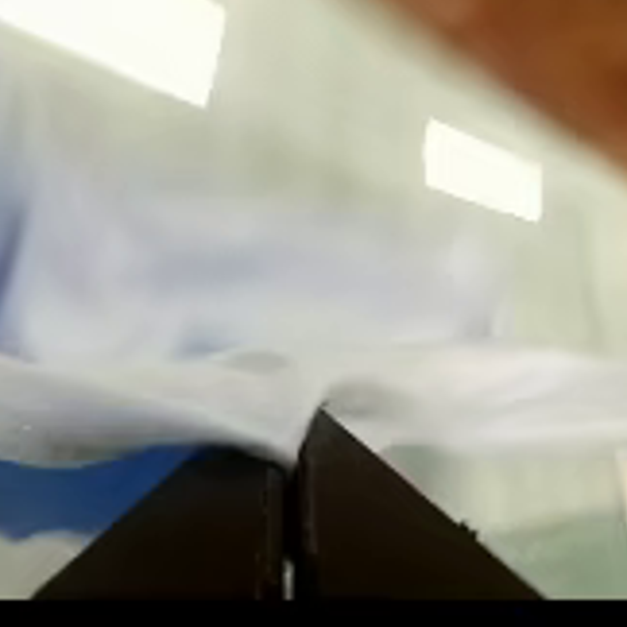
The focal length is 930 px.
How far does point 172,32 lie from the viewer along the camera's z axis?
500mm

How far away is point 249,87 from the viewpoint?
0.542 meters

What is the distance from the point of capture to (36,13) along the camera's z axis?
0.429 meters

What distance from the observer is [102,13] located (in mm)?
463

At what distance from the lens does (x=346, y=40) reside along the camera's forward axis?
632mm

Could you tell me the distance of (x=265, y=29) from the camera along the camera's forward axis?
56.6cm

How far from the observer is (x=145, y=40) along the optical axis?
1.584ft

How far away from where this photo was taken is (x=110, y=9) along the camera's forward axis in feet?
1.535

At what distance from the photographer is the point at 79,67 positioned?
1.455 ft
